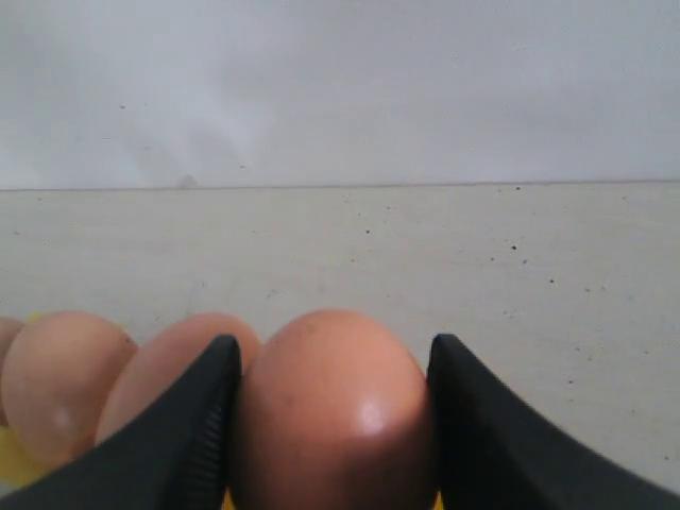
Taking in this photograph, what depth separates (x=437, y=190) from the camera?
261mm

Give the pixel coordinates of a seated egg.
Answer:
(171, 367)

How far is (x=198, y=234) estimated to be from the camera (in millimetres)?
313

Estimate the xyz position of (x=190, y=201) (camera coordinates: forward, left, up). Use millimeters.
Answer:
(347, 98, 21)

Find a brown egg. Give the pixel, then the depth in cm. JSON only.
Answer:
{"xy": [332, 408], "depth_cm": 8.8}

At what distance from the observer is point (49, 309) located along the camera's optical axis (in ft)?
1.016

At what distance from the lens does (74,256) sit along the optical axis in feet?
1.138

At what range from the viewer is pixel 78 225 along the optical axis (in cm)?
38.1

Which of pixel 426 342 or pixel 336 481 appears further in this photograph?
pixel 426 342

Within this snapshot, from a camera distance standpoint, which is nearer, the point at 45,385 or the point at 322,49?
the point at 45,385

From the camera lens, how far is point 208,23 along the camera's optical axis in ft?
0.853

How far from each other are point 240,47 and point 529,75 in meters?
0.138

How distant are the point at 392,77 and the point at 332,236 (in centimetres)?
8.2

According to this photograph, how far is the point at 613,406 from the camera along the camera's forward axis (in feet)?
0.508

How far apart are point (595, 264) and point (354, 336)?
13.2 cm

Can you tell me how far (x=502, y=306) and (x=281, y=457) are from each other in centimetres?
13.0

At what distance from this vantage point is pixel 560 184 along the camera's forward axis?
23.4cm

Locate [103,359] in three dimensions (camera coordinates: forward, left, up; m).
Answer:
(0.165, 0.073, -0.039)

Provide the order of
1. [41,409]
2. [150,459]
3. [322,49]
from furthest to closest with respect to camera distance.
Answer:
[322,49], [41,409], [150,459]
